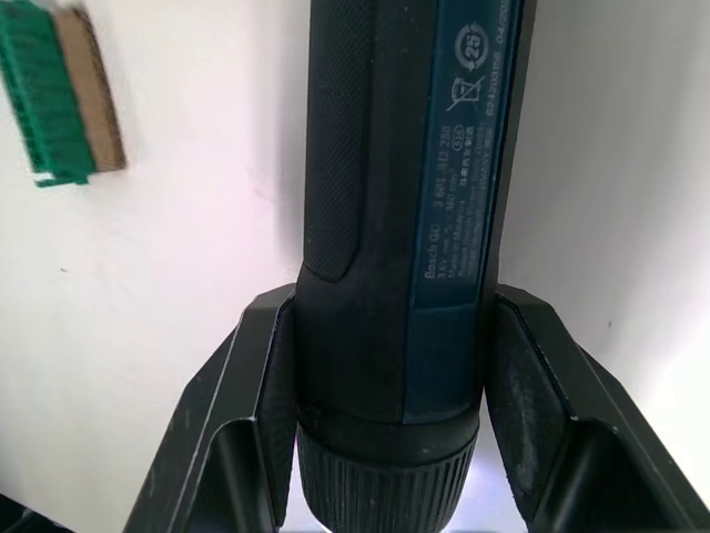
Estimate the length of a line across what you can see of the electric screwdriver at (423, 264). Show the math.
Physical size ≈ 3.3 cm
Opposite edges: (304, 258), (496, 269)
Apparent size = √((496 − 304)² + (269 − 258)²) = 192 px
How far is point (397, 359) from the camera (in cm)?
7.3
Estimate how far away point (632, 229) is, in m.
0.091
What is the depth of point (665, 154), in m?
0.085
